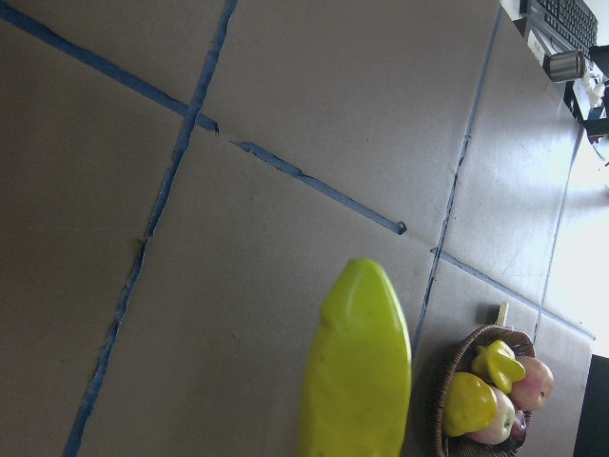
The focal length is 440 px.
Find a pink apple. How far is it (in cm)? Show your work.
Position in the image: (531, 392)
Endpoints: (528, 409), (536, 358)
Size in pixels = √((536 - 528)² + (409 - 358)²) = 52 px
Physical size ≈ 8.0 cm
Distance from the camera = focal length × physical size / size in pixels = 440 × 8.0 / 52 = 67.7 cm
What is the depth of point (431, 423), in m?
0.585
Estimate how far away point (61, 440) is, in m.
0.310
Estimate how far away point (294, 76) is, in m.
0.424
